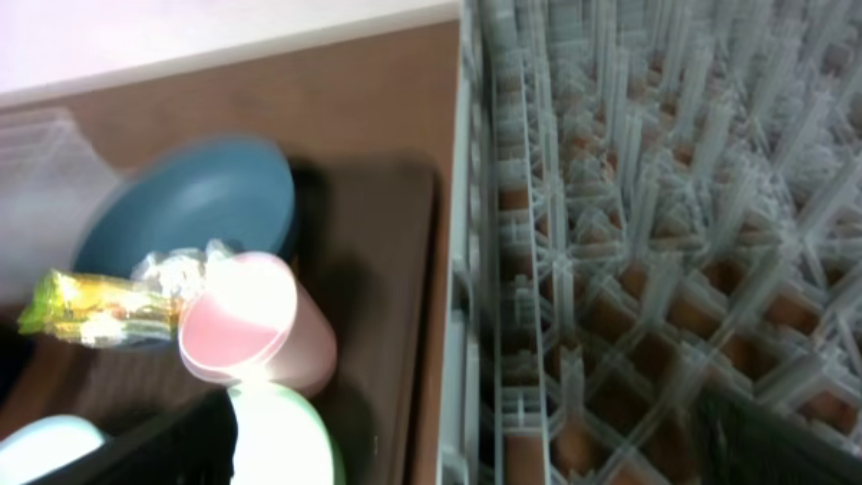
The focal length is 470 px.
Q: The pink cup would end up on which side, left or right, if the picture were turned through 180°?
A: right
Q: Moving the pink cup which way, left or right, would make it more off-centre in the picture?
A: left
